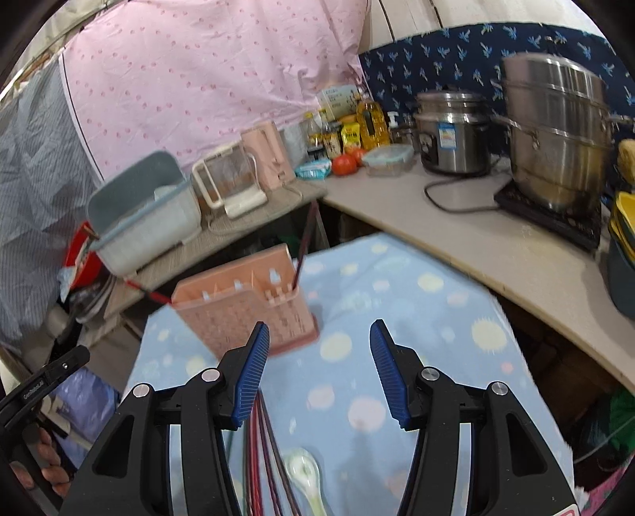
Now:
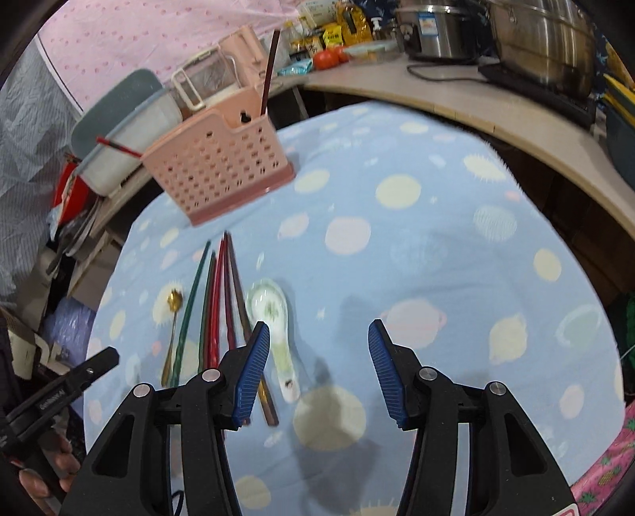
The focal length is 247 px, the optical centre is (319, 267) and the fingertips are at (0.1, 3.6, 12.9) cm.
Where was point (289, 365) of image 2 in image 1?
[322, 512]
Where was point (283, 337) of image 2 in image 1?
[316, 493]
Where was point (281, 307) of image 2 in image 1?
[314, 470]
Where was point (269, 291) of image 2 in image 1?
[304, 459]
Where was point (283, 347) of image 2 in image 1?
[317, 499]
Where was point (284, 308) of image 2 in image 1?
[316, 472]
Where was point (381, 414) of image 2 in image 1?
out of view
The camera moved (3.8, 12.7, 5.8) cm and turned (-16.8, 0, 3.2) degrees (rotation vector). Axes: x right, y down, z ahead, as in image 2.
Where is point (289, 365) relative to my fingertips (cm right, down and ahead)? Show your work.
Same point in image 1: (322, 512)
Lens distortion: too large to triangulate
Depth by eye ~ 17.1 cm
Right of the camera ~ -2.2 cm
Down from the camera ~ 7.2 cm
From the fingertips = (right, down, depth) - fingertips = (-2.2, 7.2, 17.1) - (0.1, 3.6, 12.9) = (-2.3, 3.6, 4.2) cm
Between the fingers? no
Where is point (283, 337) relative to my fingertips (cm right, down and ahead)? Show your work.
Same point in image 1: (316, 493)
Lens distortion: too large to triangulate
Depth by eye ~ 19.2 cm
Right of the camera ~ -2.9 cm
Down from the camera ~ 5.7 cm
From the fingertips = (right, down, depth) - fingertips = (-2.9, 5.7, 19.2) - (0.1, 3.6, 12.9) = (-3.0, 2.1, 6.3) cm
Between the fingers? no
